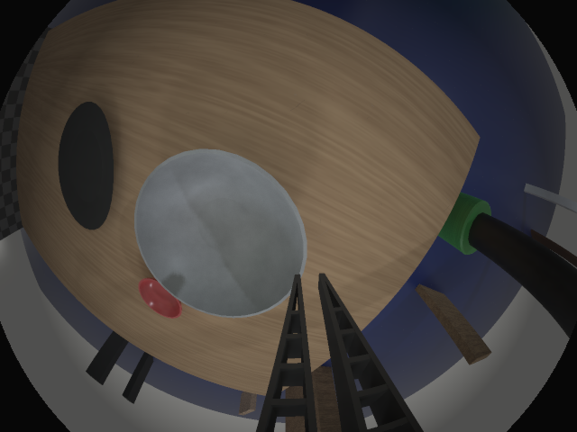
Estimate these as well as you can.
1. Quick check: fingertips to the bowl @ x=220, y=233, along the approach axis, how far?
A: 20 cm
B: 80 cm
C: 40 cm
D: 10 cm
D
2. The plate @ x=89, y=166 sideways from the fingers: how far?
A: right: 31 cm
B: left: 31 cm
B
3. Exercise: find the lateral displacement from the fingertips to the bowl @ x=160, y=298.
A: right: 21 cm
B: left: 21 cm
B
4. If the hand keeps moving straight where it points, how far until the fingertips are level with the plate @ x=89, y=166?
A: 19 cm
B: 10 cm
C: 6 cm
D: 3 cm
B
